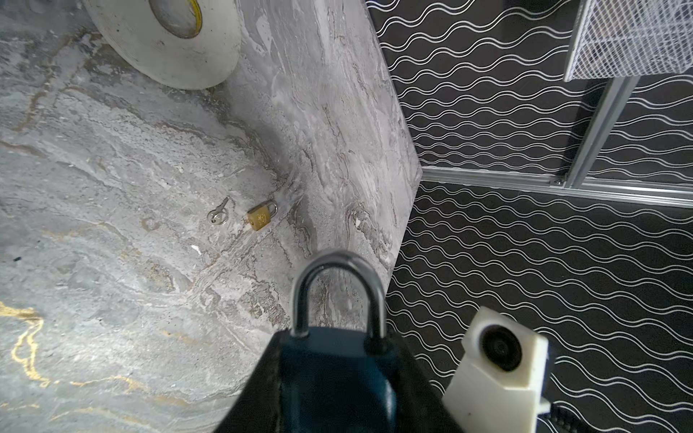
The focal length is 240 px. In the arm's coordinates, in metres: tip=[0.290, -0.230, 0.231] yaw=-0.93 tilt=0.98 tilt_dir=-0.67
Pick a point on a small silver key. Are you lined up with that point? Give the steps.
Small silver key: at (217, 217)
Where the gripper would land if lowered vertically: (132, 228)
Error right in the picture: about 0.073 m
Error up in the picture: about -0.008 m (measured parallel to the ground, though from here the point appears above the landing spot)
Picture right, in the arm's axes = (cos(yaw), sin(yaw)) = (cos(-0.93), sin(-0.93)) = (0.598, -0.802)
Picture up, in the arm's axes = (-sin(yaw), cos(yaw)) = (0.802, 0.598)
Move = error right * picture right + error up * picture up = 0.073 * (0.598, -0.802) + (-0.008) * (0.802, 0.598) = (0.037, -0.063) m
Target = tip + move = (0.290, -0.230) + (0.037, -0.063) = (0.327, -0.293) m
Distance to move = sqrt(0.037^2 + (-0.063)^2) = 0.073 m
Lined up (within 0.02 m)? 0.073 >= 0.02, so no
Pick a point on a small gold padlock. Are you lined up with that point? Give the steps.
Small gold padlock: at (261, 214)
Where the gripper would land if lowered vertically: (132, 228)
Error right in the picture: about 0.123 m
Error up in the picture: about -0.016 m (measured parallel to the ground, though from here the point appears above the landing spot)
Picture right, in the arm's axes = (cos(yaw), sin(yaw)) = (cos(-0.93), sin(-0.93)) = (0.598, -0.802)
Picture up, in the arm's axes = (-sin(yaw), cos(yaw)) = (0.802, 0.598)
Move = error right * picture right + error up * picture up = 0.123 * (0.598, -0.802) + (-0.016) * (0.802, 0.598) = (0.061, -0.108) m
Target = tip + move = (0.290, -0.230) + (0.061, -0.108) = (0.351, -0.338) m
Distance to move = sqrt(0.061^2 + (-0.108)^2) = 0.124 m
Lined up (within 0.02 m)? 0.124 >= 0.02, so no
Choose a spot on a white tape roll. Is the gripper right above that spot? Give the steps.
White tape roll: at (191, 64)
Where the gripper would land if lowered vertically: (132, 228)
Error right in the picture: about 0.062 m
Error up in the picture: about 0.133 m
Picture right, in the arm's axes = (cos(yaw), sin(yaw)) = (cos(-0.93), sin(-0.93)) = (0.598, -0.802)
Picture up, in the arm's axes = (-sin(yaw), cos(yaw)) = (0.802, 0.598)
Move = error right * picture right + error up * picture up = 0.062 * (0.598, -0.802) + 0.133 * (0.802, 0.598) = (0.144, 0.030) m
Target = tip + move = (0.290, -0.230) + (0.144, 0.030) = (0.434, -0.200) m
Distance to move = sqrt(0.144^2 + 0.030^2) = 0.147 m
Lined up (within 0.02 m)? 0.147 >= 0.02, so no
